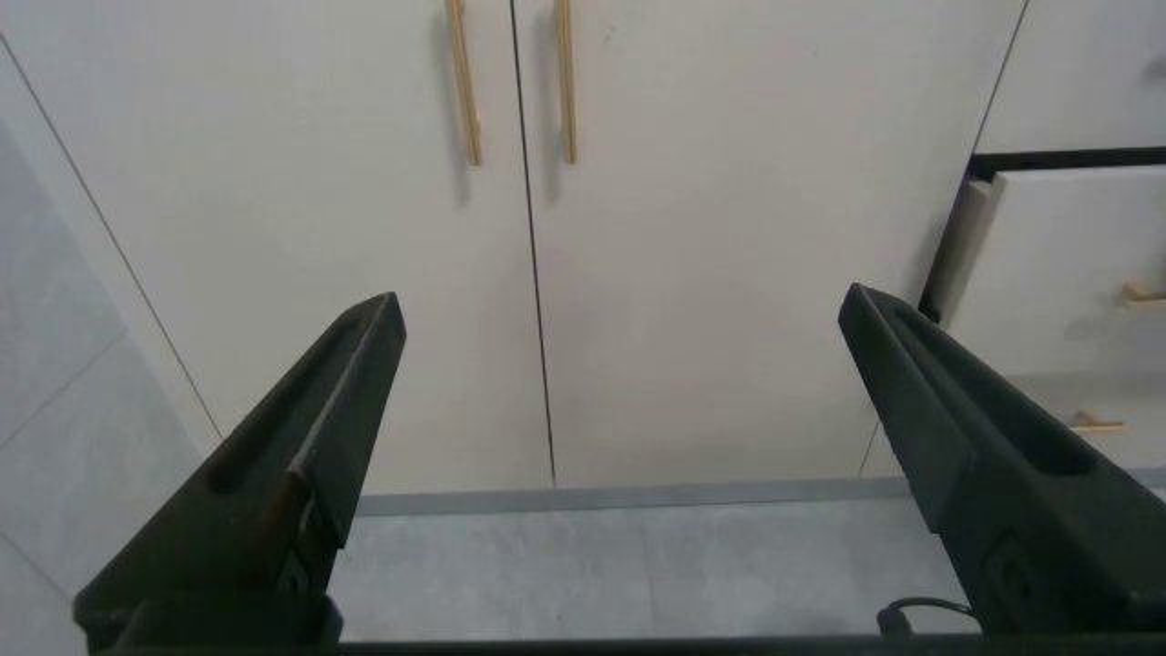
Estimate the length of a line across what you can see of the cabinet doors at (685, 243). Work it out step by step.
Actual span ≈ 39.2 cm
Endpoints: (538, 243), (935, 243)
Apparent span = 935 − 538 = 397 px
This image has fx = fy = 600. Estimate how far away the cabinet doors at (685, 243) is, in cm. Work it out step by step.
Depth = focal length × actual span / apparent span = 600 × 39.2 / 397 = 59.2 cm
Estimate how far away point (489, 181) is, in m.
0.539
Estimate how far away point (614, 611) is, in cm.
76.1
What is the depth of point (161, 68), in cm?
48.2
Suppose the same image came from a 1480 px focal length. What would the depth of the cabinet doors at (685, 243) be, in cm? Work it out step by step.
Depth = focal length × actual span / apparent span = 1480 × 39.2 / 397 = 146.1 cm
